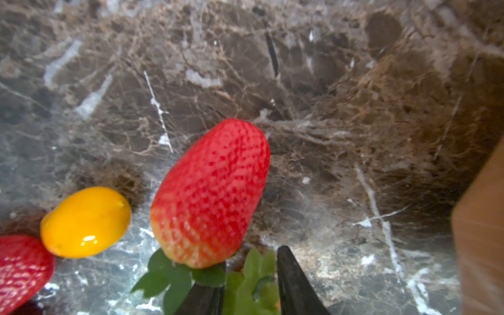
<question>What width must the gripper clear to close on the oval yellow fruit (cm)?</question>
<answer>2.6 cm</answer>
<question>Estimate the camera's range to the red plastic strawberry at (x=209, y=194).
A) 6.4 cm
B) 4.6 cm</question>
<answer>A)</answer>
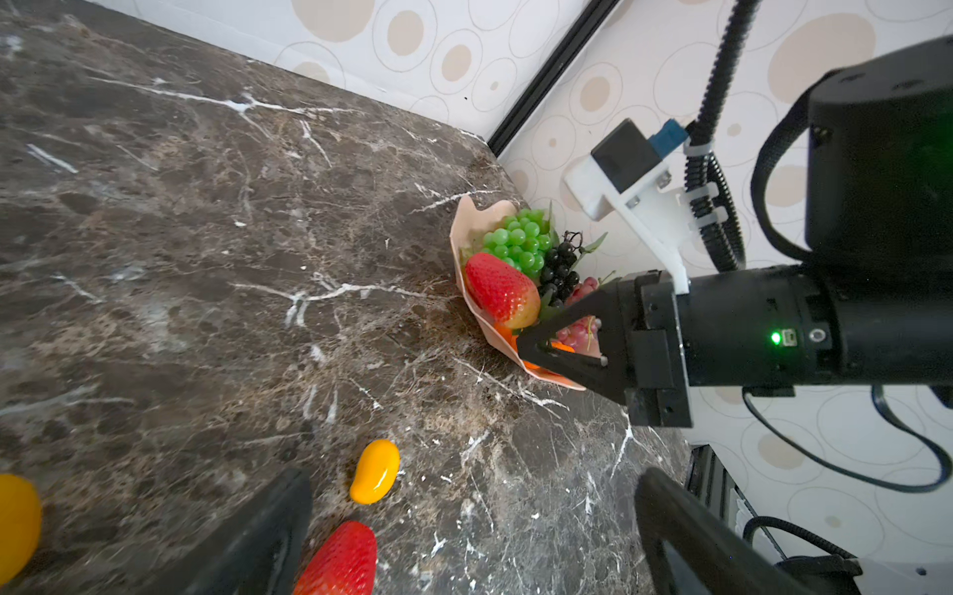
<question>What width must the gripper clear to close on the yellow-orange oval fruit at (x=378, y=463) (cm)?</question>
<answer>2.6 cm</answer>
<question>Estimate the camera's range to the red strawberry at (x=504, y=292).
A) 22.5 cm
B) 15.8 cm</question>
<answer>A)</answer>
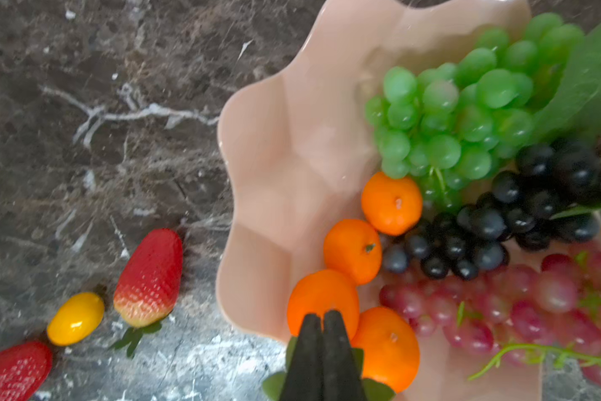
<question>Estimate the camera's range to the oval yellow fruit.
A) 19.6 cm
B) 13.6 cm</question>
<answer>A)</answer>
